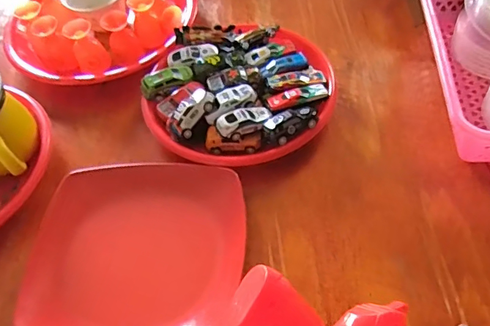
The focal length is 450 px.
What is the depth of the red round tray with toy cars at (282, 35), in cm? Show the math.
Edges: (159, 143), (328, 58)
Real size ≈ 22.4 cm
Size in pixels = √((328 - 159)² + (143 - 58)²) = 189 px
Depth = focal length · real size / size in pixels = 450 · 22.4 / 189 = 53.3 cm
